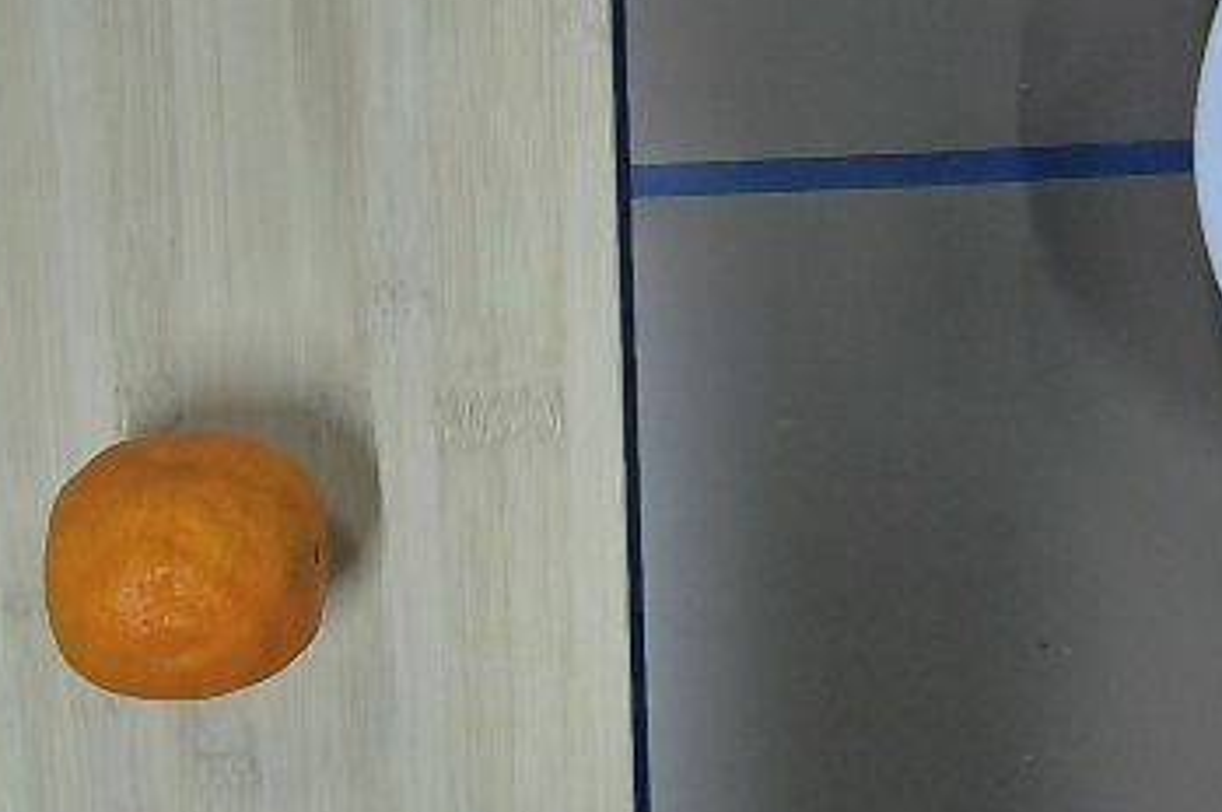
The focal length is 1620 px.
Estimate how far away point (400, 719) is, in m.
0.49
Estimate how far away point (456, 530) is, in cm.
48.4
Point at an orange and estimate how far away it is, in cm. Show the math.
Pixel: (190, 558)
Edges: (47, 565), (330, 565)
Apparent span = 330 - 47 = 283 px
Real span: about 7.4 cm
Distance = focal length * real span / apparent span = 1620 * 7.4 / 283 = 42.4 cm
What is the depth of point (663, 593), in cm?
49.5
